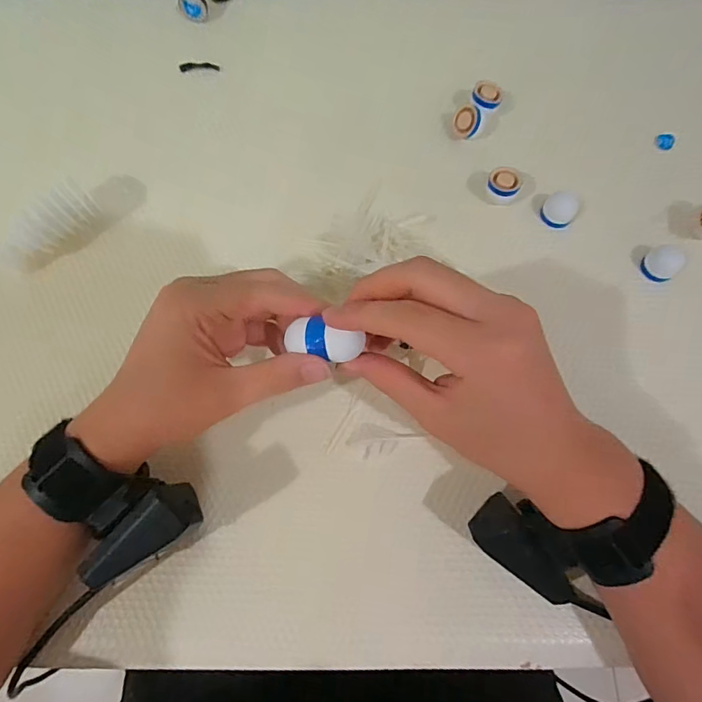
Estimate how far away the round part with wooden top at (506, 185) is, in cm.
38.3
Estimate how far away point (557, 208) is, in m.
0.372
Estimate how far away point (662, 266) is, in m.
0.357
